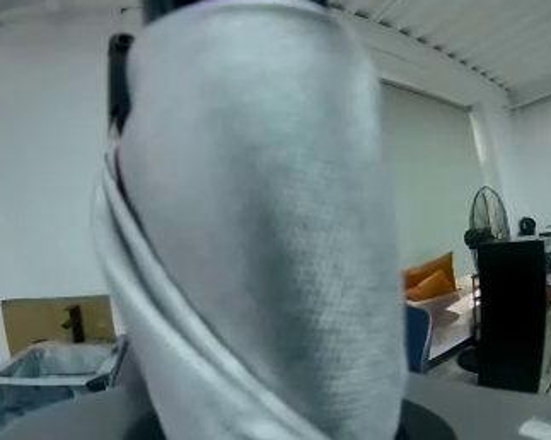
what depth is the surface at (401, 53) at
roughly 1.976 meters
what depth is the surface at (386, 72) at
roughly 2.060 meters
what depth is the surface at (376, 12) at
roughly 1.723 meters
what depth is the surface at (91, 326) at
roughly 1.024 meters
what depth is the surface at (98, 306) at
roughly 1.056 meters
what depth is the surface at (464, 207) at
roughly 2.346 meters
